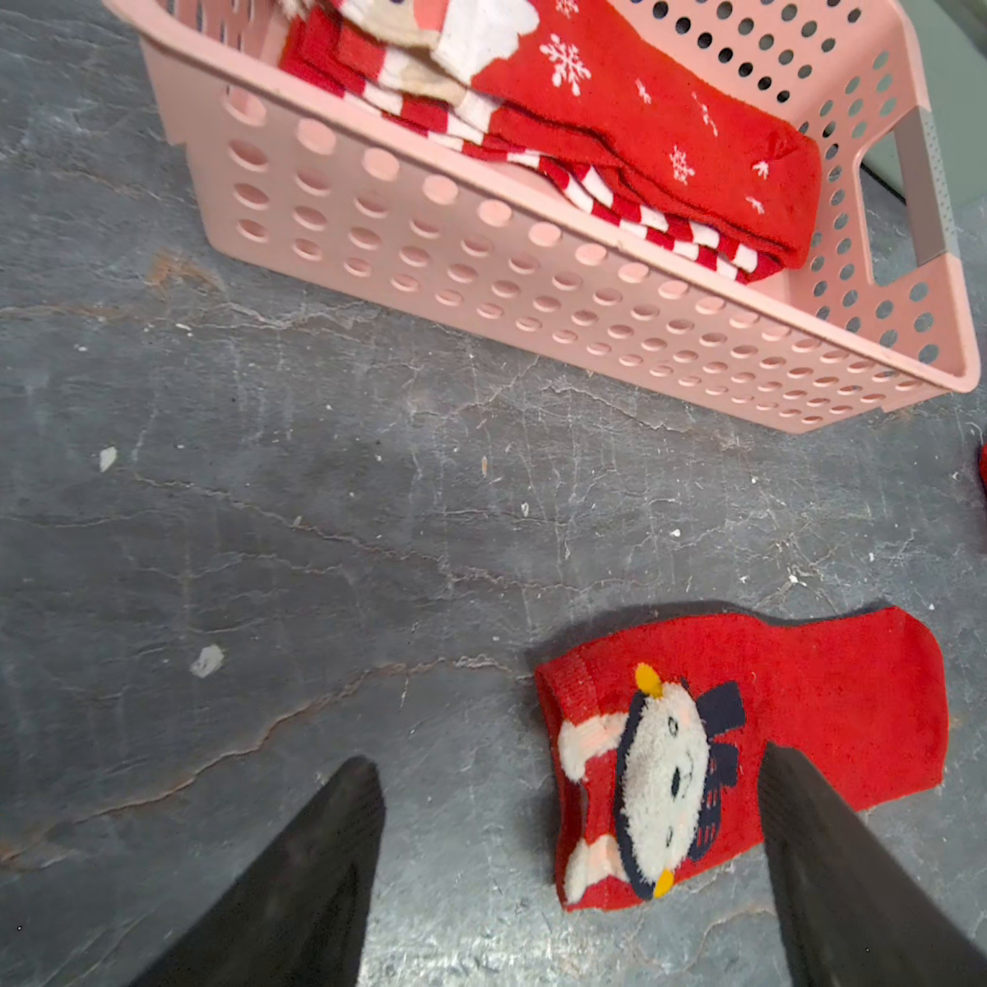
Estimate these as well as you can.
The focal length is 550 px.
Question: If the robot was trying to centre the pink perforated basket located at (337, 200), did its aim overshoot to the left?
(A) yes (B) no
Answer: B

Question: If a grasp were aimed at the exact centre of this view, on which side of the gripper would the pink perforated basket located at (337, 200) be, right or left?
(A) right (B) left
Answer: B

